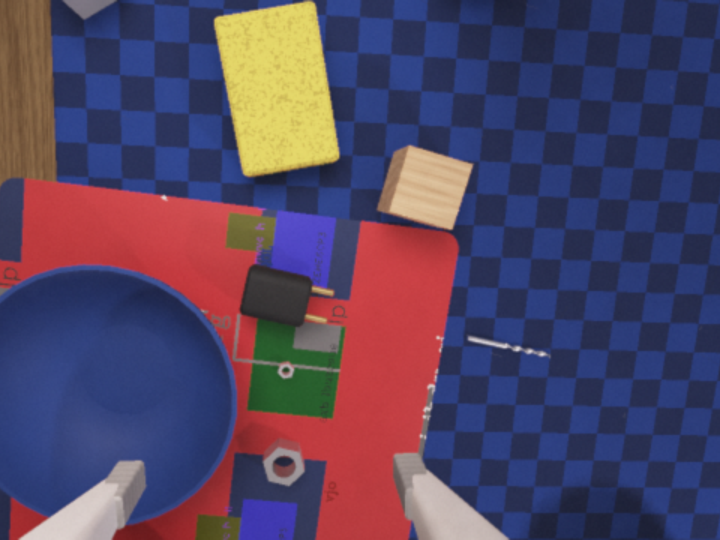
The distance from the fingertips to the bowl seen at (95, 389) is 0.252 m.
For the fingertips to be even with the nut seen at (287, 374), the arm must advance 0.209 m.
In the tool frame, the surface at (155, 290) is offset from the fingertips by 0.083 m left, 0.008 m up and 0.183 m forward.
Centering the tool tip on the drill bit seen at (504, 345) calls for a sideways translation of 0.149 m right.
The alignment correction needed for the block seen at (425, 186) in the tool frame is 0.079 m right and 0.070 m up.
